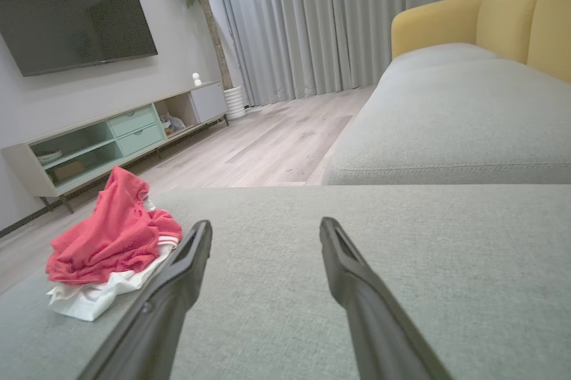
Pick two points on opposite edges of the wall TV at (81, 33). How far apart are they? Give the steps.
Real size ~ 118.7 cm
Edge pixels: (0, 33), (150, 33)
Size in pixels = 150 - 0 = 150 px
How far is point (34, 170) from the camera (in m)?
1.680
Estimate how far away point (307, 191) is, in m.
0.395
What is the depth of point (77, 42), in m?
1.949
